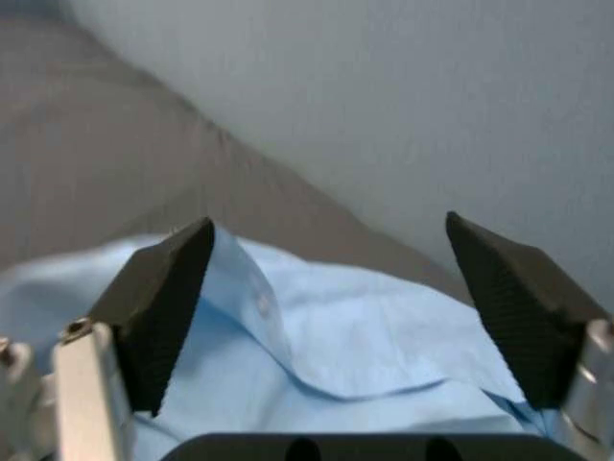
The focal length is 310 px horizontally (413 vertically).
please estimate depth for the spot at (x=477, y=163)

0.423 m

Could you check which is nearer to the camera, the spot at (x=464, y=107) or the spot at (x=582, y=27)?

the spot at (x=582, y=27)

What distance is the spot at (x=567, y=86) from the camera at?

0.344 m

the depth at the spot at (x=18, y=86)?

0.599 m

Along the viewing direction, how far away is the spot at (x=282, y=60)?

0.575 m

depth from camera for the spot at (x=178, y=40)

0.746 m

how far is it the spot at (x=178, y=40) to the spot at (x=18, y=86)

0.323 m

